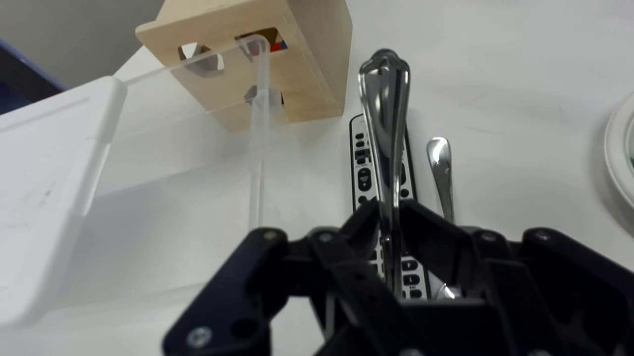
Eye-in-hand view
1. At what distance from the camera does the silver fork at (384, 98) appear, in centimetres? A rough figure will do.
15 centimetres
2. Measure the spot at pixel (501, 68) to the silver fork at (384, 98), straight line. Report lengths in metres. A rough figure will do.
0.23 metres
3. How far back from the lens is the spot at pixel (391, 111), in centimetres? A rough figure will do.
15 centimetres
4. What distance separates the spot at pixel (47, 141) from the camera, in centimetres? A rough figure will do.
30 centimetres
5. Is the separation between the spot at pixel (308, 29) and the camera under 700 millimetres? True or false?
True
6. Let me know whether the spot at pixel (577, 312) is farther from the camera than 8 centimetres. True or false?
True
